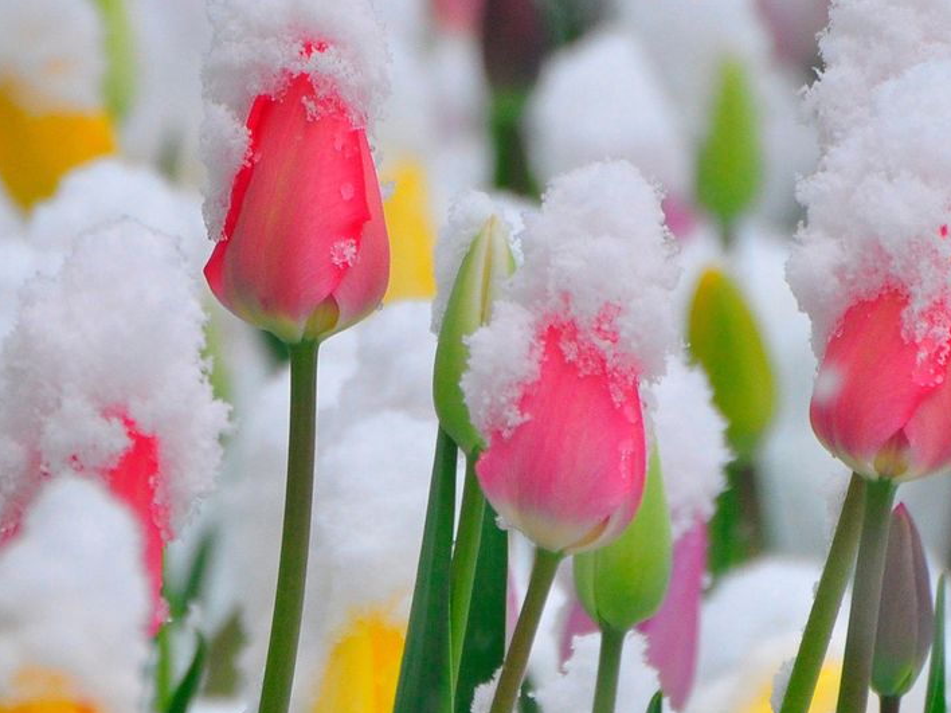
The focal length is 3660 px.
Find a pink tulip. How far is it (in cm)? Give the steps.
Position in the image: (304, 219)
Edges: (297, 341), (309, 49)
Size in pixels = sqrt((309 - 297)**2 + (341 - 49)**2) = 292 px
True size ~ 6.6 cm
Depth = focal length * true size / size in pixels = 3660 * 6.6 / 292 = 82.7 cm
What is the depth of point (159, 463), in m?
0.799
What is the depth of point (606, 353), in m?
0.781
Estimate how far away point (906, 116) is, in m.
0.758
